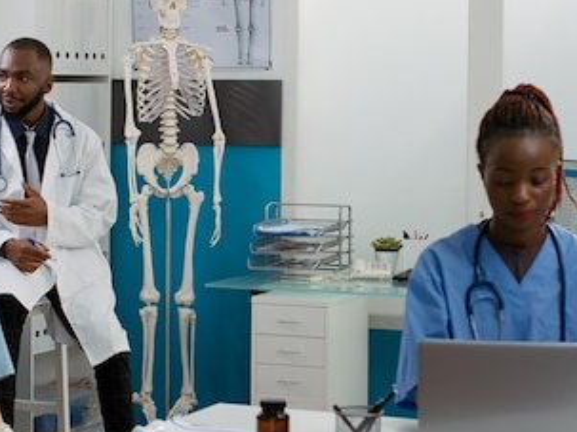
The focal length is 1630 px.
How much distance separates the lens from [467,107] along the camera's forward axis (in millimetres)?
5812

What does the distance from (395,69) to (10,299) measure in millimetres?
1714

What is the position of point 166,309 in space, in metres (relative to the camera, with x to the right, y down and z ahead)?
(-0.45, 0.34, 5.95)

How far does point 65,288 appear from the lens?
17.7 ft

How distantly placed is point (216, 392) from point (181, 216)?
2.28 feet

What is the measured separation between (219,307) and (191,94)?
0.88 metres

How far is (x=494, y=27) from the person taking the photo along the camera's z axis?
5727mm

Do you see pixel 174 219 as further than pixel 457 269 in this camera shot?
Yes

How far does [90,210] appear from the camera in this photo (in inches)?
217

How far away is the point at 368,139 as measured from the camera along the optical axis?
6.07 meters

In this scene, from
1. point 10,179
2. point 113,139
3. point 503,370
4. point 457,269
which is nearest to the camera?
point 503,370

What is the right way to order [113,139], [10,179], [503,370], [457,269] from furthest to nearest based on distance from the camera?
[113,139] → [10,179] → [457,269] → [503,370]

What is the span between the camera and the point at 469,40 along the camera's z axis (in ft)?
18.9

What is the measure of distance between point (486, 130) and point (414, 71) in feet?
9.94

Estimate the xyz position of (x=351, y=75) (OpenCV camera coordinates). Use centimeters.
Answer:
(23, -52, 610)

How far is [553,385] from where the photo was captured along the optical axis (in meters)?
2.56

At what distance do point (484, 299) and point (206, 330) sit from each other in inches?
131

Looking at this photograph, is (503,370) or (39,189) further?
(39,189)

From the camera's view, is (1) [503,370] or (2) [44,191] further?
(2) [44,191]

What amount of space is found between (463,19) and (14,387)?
2.09 m

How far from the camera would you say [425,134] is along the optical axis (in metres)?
5.99

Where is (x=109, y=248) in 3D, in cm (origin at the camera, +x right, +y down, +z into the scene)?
(-70, 13, 637)

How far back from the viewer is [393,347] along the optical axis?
19.5 feet
